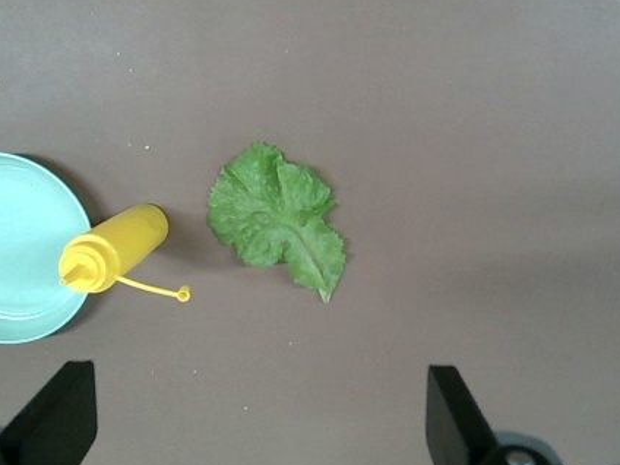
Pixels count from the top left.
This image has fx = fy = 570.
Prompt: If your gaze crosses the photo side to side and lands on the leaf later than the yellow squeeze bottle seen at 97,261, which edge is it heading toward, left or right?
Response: Right

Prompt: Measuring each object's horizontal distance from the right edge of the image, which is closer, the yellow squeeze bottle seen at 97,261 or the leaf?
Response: The leaf

